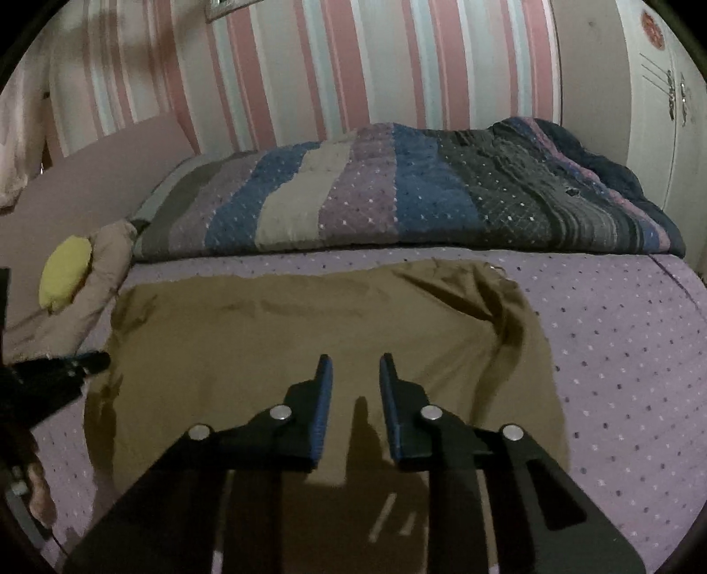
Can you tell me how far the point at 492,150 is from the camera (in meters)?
0.815

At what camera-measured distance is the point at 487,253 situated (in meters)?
0.490

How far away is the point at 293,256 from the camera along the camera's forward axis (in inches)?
23.15

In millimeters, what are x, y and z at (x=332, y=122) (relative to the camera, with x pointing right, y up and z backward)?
(-112, 898, -1258)

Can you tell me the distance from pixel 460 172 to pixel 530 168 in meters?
0.264

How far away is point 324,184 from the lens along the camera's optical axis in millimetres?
663

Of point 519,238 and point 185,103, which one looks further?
point 185,103

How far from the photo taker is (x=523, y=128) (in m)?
0.907

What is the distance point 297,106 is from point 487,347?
1.500 meters

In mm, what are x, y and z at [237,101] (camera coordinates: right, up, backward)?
(-666, 1076, -1175)

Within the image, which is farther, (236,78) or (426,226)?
(236,78)

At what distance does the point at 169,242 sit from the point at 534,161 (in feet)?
3.828

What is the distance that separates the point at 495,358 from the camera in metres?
0.191

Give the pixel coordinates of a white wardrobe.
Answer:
[663, 88]

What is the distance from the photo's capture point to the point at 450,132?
3.499 ft

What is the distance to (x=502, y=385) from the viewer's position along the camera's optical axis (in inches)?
6.23

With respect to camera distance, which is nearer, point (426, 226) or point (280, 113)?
point (426, 226)

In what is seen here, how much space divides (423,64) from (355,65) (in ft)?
1.114
